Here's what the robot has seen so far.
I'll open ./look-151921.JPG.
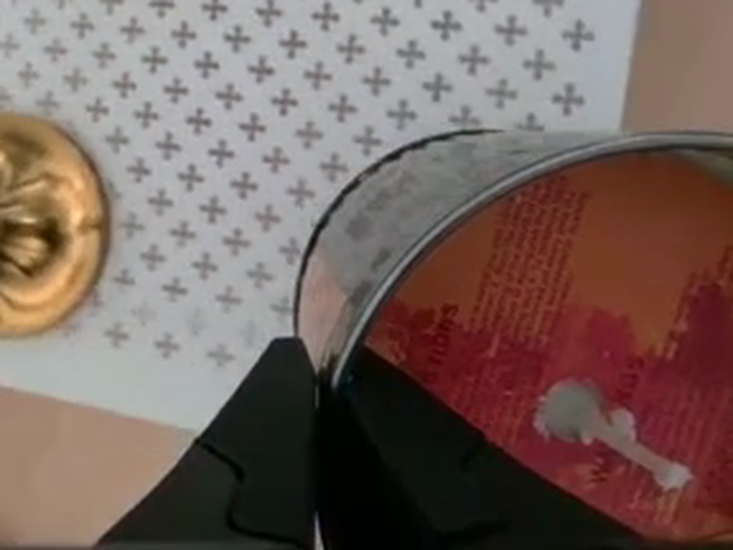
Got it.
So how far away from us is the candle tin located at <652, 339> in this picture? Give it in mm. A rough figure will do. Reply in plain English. 126 millimetres.
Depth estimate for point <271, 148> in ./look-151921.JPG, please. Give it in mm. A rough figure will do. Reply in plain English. Its depth is about 222 millimetres.
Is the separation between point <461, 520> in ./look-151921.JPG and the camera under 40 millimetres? No.
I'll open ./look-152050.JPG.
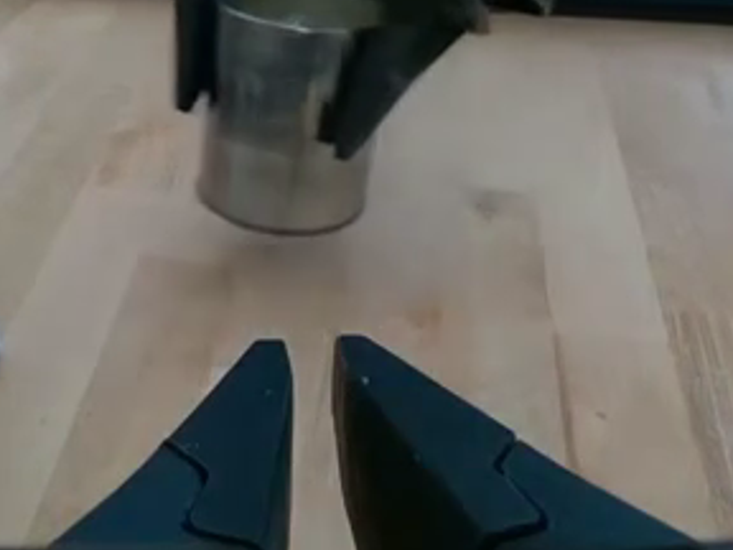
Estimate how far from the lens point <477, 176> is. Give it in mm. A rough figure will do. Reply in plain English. 450 millimetres.
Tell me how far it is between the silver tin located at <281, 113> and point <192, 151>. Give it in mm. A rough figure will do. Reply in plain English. Roughly 148 millimetres in a straight line.
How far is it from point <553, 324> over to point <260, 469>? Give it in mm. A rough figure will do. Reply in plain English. About 317 millimetres apart.
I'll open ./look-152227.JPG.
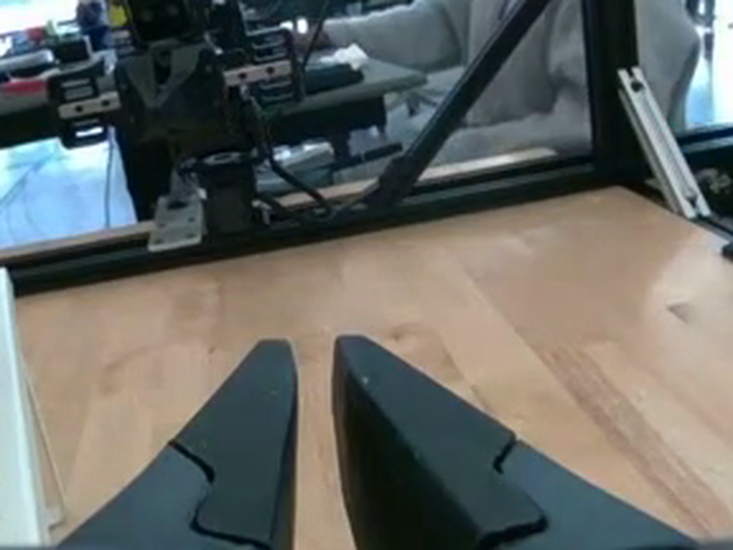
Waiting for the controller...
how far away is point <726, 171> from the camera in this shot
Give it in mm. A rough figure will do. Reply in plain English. Estimated at 827 millimetres.
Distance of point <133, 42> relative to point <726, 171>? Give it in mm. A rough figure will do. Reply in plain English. They're about 562 millimetres apart.
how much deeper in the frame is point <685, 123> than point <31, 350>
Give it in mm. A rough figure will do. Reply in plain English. Just about 274 millimetres.
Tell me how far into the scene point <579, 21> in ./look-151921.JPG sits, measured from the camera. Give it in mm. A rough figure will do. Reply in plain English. About 210 millimetres from the camera.
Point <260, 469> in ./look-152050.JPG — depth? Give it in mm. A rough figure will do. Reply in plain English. The camera is 70 millimetres from point <260, 469> in ./look-152050.JPG.
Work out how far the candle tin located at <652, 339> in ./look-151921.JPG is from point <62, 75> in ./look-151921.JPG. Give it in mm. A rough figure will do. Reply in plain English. Just about 178 millimetres.
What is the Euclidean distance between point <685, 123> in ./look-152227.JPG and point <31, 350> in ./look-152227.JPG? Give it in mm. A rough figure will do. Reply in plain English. Close to 683 millimetres.
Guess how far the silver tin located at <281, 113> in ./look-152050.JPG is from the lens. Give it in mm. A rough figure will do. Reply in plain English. 320 millimetres from the camera.
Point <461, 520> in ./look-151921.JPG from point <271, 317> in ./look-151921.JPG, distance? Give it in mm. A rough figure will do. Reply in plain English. It comes to 164 millimetres.
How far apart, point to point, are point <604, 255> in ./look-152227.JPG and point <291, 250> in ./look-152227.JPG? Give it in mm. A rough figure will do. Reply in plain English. Just about 267 millimetres.
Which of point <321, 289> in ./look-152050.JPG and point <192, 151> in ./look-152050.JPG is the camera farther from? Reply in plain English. I'd go with point <192, 151> in ./look-152050.JPG.
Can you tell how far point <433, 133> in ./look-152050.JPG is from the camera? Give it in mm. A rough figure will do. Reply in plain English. Looks like 479 millimetres.
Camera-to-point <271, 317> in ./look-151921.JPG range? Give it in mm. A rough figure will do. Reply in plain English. 224 millimetres or so.
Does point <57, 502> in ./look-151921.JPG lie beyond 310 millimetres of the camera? Yes.
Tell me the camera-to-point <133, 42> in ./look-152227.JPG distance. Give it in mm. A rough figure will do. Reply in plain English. Roughly 582 millimetres.
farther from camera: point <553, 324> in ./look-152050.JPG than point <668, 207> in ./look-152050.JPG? No.
